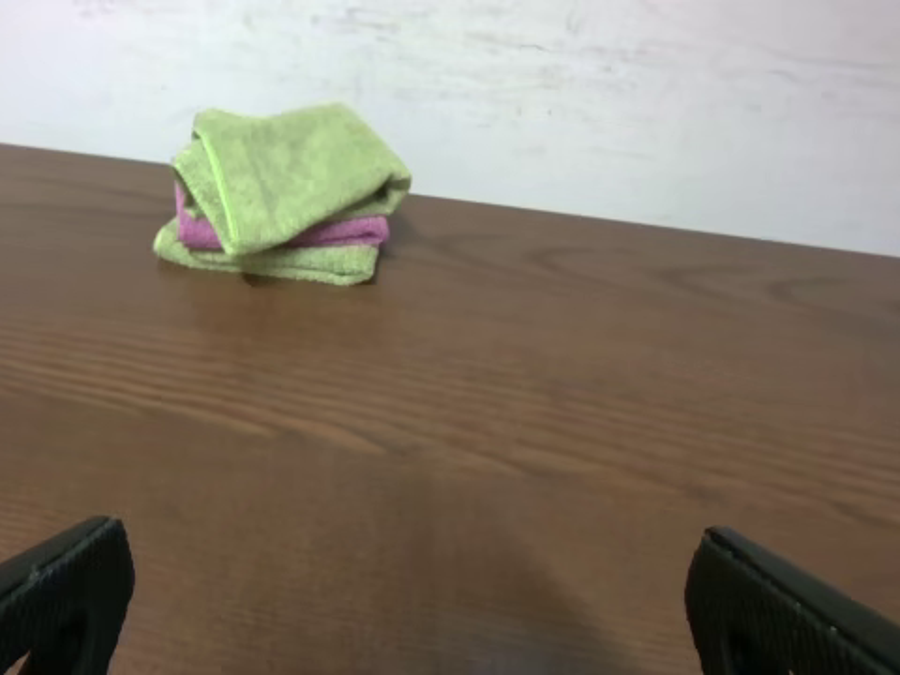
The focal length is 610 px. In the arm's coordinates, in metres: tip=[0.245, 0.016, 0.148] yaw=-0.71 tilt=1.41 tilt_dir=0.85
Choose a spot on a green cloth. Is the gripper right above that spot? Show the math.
Green cloth: pixel (340, 265)
Where the gripper would land: below the image
Error right in the image ≈ -0.041 m
Error up in the image ≈ 0.348 m
Image right, in the arm's axes = (cos(yaw), sin(yaw)) = (cos(-0.71), sin(-0.71)) = (0.758, -0.652)
Image up, in the arm's axes = (-sin(yaw), cos(yaw)) = (0.652, 0.758)
Move = error right * image right + error up * image up = -0.041 * (0.758, -0.652) + 0.348 * (0.652, 0.758) = (0.196, 0.291) m
Goal = tip + move = (0.245, 0.016) + (0.196, 0.291) = (0.441, 0.307) m
Length of the move = sqrt(0.196^2 + 0.291^2) = 0.351 m
Lined up (within 0.02 m)? 0.351 >= 0.02, so no
